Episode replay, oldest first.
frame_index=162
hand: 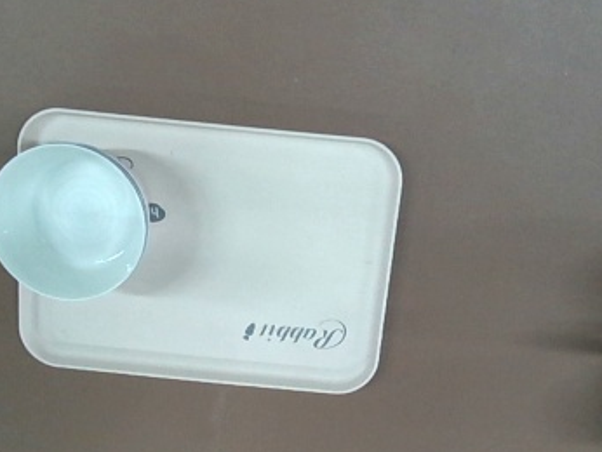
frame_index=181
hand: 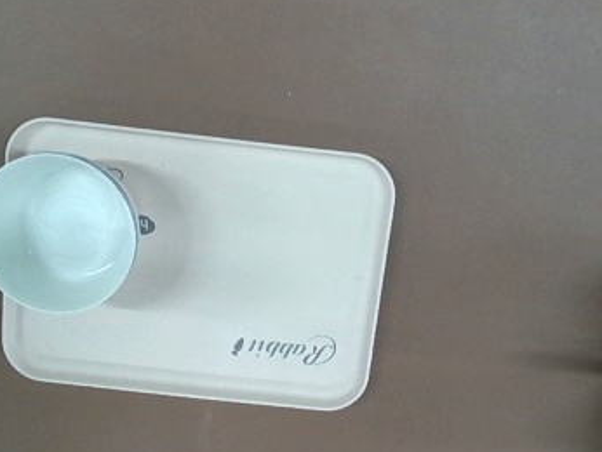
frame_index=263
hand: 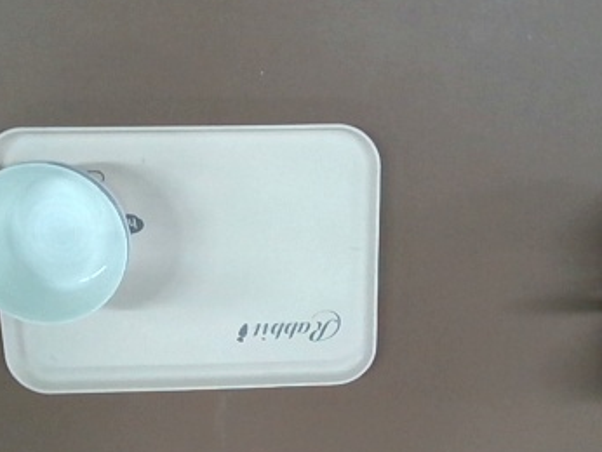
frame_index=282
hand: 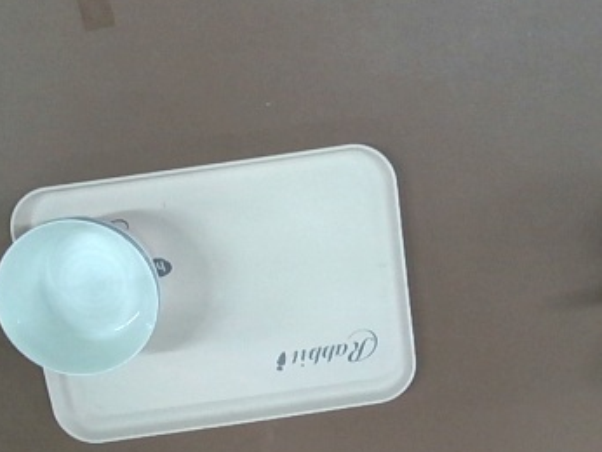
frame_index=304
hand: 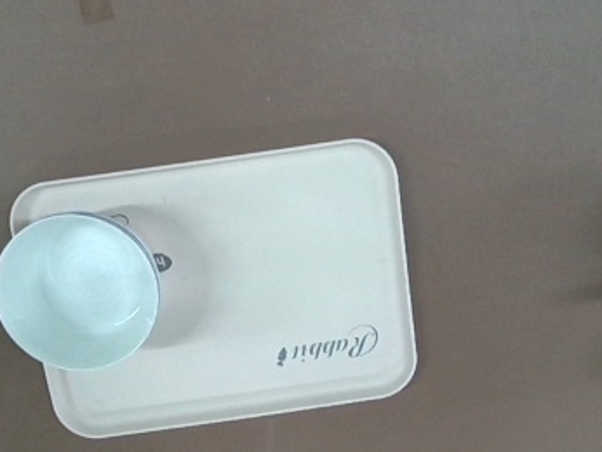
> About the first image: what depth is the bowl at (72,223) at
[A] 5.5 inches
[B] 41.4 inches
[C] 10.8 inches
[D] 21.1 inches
D
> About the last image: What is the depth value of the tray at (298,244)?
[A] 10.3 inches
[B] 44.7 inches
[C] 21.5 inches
C
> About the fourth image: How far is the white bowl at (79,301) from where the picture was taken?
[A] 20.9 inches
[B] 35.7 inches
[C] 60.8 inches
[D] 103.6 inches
A
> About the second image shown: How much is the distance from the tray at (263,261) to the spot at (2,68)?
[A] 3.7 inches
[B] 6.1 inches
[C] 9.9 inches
C
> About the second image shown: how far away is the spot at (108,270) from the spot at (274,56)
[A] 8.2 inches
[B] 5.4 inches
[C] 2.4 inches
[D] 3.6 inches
A
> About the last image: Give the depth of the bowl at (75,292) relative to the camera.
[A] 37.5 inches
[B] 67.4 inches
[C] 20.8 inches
C
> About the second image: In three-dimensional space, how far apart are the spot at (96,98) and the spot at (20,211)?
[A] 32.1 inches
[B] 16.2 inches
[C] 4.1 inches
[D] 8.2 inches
C
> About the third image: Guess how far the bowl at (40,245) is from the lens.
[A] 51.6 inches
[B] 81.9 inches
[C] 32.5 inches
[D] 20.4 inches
D
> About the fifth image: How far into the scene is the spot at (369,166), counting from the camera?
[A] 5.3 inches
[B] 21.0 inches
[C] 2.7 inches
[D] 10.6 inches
B
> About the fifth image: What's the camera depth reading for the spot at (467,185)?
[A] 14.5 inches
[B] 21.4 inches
B
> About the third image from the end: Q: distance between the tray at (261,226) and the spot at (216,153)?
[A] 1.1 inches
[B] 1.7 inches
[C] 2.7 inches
C
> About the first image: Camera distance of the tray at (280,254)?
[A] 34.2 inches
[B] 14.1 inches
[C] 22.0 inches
C
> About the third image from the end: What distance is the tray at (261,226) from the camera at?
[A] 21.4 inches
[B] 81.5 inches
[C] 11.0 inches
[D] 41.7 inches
A
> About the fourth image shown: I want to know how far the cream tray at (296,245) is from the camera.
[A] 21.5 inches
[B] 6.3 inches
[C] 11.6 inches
A
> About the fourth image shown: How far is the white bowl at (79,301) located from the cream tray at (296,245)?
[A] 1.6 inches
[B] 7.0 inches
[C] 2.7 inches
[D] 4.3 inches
B
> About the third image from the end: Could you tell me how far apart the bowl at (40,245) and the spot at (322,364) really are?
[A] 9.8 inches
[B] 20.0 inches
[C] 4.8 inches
A
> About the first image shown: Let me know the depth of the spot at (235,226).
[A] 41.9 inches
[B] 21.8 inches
B
